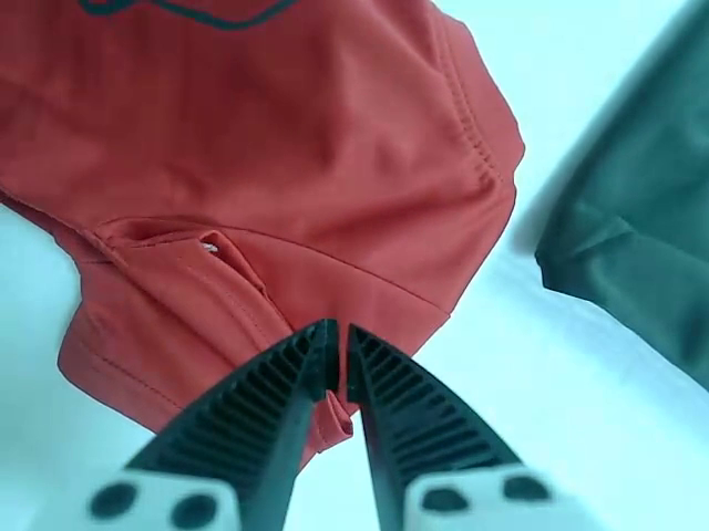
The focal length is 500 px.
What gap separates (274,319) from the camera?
0.630ft

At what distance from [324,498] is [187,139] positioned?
16.1 centimetres

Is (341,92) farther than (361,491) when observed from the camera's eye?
No

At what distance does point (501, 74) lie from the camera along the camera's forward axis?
0.663 ft

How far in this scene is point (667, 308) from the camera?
0.188m

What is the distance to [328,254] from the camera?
0.630ft

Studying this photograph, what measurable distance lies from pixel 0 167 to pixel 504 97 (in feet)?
0.649

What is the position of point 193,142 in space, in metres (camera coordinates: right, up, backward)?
(-0.066, 0.047, -0.192)

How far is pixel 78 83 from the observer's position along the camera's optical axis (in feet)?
0.619

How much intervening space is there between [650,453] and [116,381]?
23.7 centimetres

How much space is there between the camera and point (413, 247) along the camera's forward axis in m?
0.196

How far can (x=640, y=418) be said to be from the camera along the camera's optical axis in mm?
228

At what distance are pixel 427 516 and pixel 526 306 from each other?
0.160 metres

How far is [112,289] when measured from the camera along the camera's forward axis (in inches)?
7.75

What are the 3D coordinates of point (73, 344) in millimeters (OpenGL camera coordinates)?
(-117, -32, -201)

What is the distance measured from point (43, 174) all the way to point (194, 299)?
0.075 metres

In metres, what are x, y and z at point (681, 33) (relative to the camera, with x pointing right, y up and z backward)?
(0.129, 0.095, -0.203)

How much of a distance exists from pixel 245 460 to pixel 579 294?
14.2 centimetres

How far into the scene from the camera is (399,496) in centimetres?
7.8
